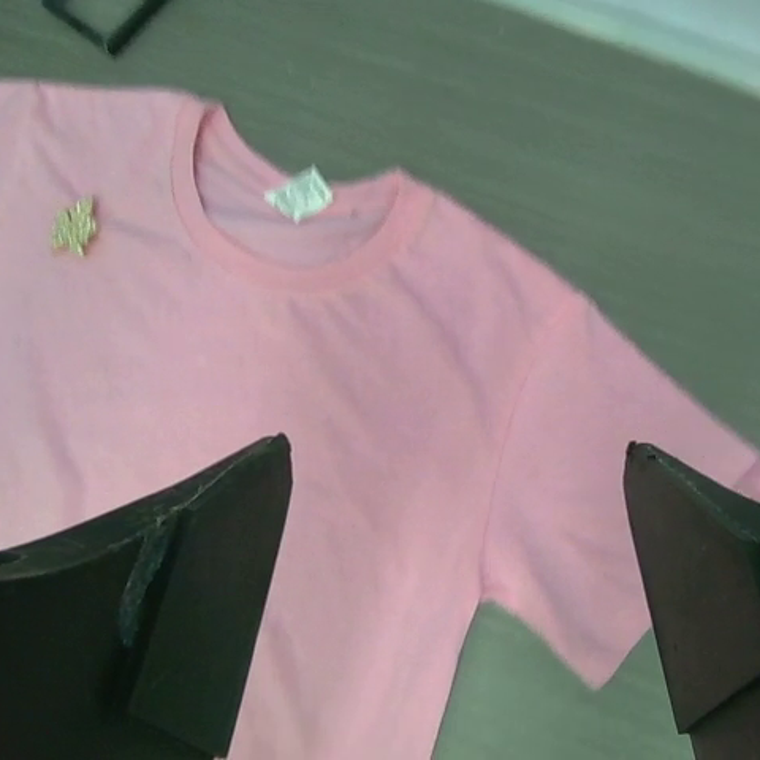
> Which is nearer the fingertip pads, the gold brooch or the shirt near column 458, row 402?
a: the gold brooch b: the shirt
b
